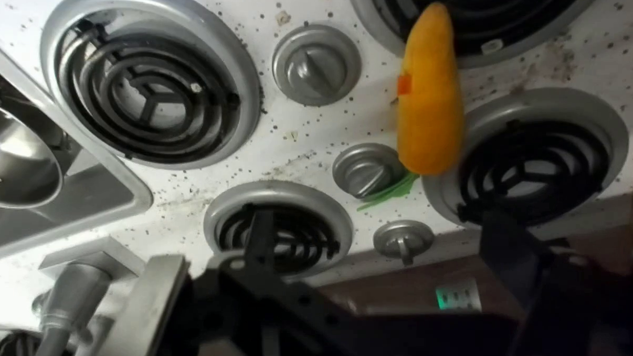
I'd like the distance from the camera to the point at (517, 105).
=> It's roughly 239 mm from the lens.
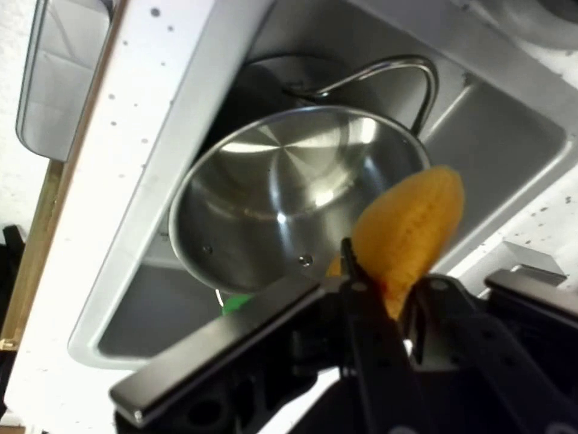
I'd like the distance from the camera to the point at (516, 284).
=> It's roughly 124 mm from the lens.
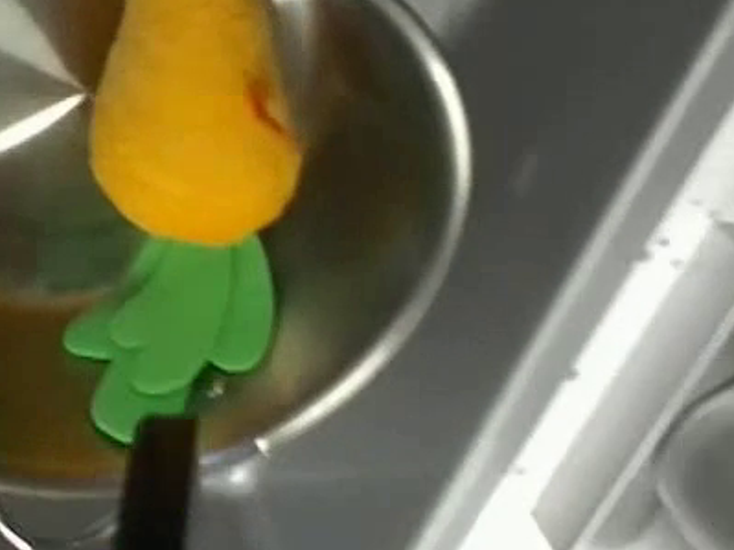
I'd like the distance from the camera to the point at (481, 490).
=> It's roughly 308 mm from the lens.
